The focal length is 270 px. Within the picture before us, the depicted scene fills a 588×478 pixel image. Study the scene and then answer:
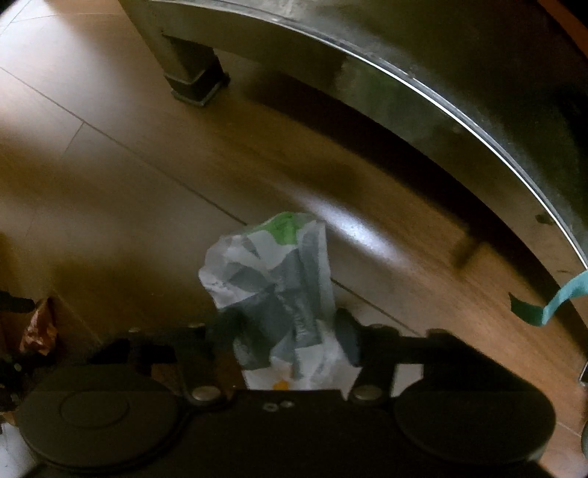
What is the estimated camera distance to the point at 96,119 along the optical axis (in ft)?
0.582

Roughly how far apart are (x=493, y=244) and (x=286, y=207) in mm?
162

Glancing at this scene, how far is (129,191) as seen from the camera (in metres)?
0.173

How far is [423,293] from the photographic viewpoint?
0.549 ft

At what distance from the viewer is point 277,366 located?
0.417 ft

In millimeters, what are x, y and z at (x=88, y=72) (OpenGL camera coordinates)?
(-211, 185, -182)

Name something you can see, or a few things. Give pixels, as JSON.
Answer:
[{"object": "metal bench", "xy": [404, 73]}]

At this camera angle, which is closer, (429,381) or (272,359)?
(429,381)

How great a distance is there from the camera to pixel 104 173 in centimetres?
17.4

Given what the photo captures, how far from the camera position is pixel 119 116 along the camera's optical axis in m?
0.177

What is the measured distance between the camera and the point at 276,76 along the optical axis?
7.04 inches

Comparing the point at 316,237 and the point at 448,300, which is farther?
the point at 448,300

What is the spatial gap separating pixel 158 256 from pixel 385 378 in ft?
0.521

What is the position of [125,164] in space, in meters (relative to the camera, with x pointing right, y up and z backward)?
(-0.125, 0.064, -0.175)

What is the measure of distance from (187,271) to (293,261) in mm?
83

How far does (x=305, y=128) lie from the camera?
176mm

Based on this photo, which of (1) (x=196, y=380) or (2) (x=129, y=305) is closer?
(1) (x=196, y=380)

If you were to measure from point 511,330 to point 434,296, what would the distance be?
93mm
